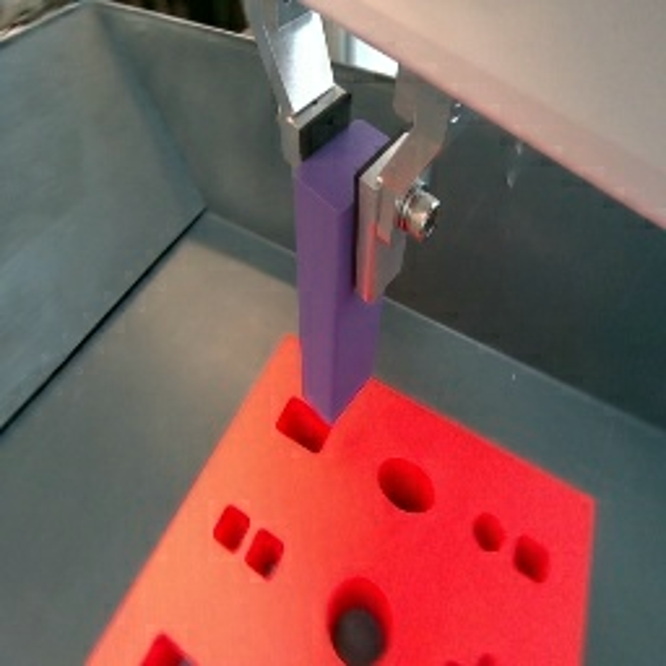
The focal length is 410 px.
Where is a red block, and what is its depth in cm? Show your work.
Location: (396, 529)
Endpoints: (186, 502), (591, 502)
Span in the image = 591 - 186 = 405 px
Physical span ≈ 25.6 cm
Distance from the camera = focal length × physical span / span in the image = 410 × 25.6 / 405 = 25.9 cm
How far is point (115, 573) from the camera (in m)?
0.285
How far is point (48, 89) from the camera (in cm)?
39.3
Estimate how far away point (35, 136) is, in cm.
38.2
